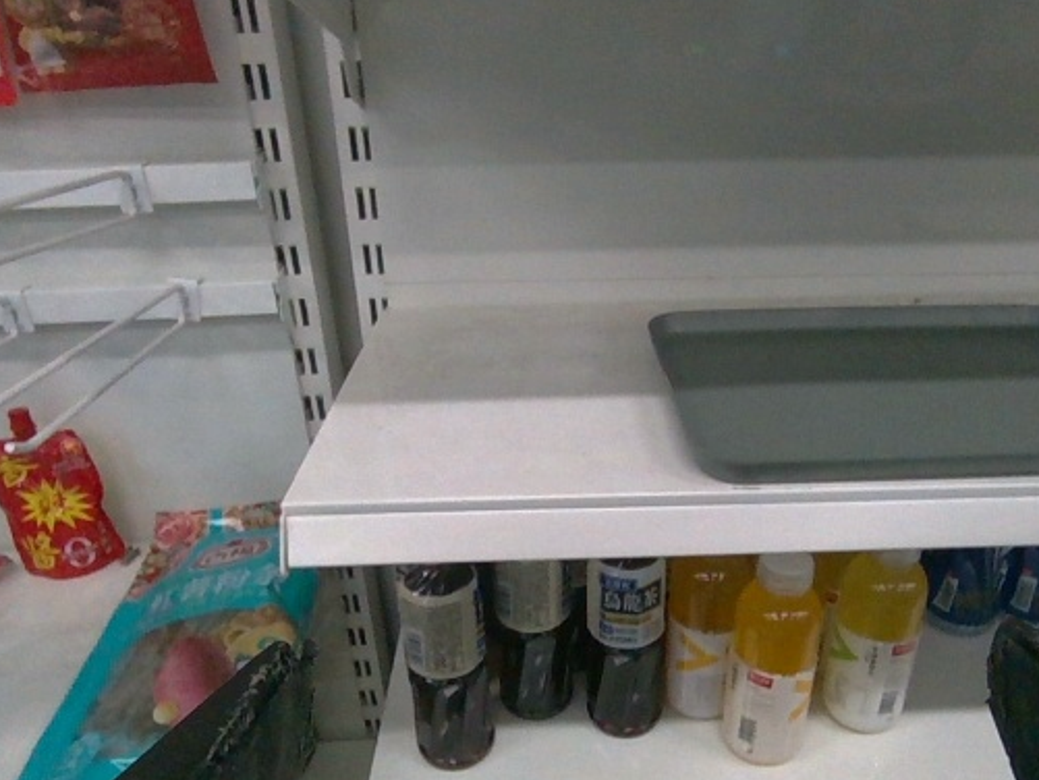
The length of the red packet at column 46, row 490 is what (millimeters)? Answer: Approximately 131 millimeters
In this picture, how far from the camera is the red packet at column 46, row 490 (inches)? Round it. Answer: Approximately 31 inches
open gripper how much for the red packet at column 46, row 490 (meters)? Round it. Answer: Approximately 0.09 meters
